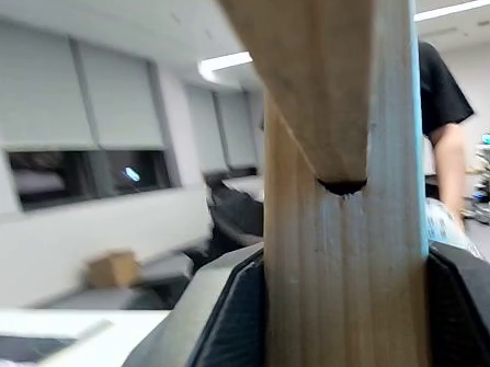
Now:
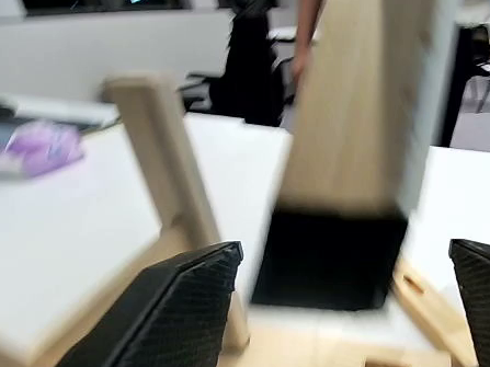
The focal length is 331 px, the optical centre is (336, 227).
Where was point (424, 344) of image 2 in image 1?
out of view
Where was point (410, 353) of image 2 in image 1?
out of view
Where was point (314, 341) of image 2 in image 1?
out of view
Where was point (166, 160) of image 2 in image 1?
out of view
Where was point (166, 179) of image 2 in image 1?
out of view
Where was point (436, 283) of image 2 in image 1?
out of view
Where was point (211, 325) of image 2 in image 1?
on the gripper
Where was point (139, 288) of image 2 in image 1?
on the gripper
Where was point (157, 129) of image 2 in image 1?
out of view
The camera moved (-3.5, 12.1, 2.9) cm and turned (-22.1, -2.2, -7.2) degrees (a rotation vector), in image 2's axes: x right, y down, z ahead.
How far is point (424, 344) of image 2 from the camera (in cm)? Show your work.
Same point in image 1: out of view, so can't triangulate
Estimated depth ≈ 30.3 cm
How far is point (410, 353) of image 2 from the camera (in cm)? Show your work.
Same point in image 1: out of view, so can't triangulate
Estimated depth ≈ 28.3 cm
